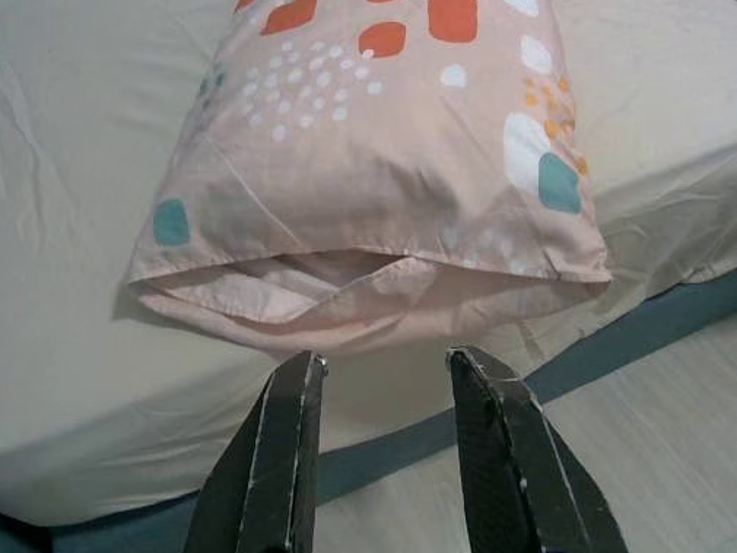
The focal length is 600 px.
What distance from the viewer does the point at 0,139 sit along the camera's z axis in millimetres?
736

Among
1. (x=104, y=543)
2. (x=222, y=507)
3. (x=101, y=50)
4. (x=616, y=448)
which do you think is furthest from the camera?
(x=616, y=448)

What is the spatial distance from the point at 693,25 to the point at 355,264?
60.5 centimetres

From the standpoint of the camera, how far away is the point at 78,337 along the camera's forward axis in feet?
1.80

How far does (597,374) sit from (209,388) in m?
0.69

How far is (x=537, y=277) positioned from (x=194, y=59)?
1.942ft

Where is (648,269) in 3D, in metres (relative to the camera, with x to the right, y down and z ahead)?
(0.351, -0.009, 0.744)

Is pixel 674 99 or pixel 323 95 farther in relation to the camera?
pixel 674 99

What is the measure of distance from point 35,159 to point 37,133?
5.3 cm

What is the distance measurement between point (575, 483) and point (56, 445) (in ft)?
1.76

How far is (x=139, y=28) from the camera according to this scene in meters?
0.87

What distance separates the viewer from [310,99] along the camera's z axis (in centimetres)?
52.2

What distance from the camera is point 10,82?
809 millimetres

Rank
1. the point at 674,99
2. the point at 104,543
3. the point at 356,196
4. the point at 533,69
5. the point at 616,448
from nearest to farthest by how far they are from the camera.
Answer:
1. the point at 356,196
2. the point at 533,69
3. the point at 104,543
4. the point at 674,99
5. the point at 616,448

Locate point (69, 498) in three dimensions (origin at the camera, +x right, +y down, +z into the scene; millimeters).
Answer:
(-290, 215, 543)

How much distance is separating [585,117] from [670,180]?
0.371 feet

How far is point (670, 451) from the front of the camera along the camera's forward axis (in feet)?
3.05

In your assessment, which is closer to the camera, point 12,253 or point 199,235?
point 199,235

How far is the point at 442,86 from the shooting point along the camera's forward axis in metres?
0.51

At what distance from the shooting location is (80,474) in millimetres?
525

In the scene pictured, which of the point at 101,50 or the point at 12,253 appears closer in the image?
the point at 12,253

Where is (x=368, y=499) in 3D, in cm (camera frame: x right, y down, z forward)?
(0.0, 33.4, 85.9)

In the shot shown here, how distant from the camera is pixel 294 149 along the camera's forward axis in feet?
1.65
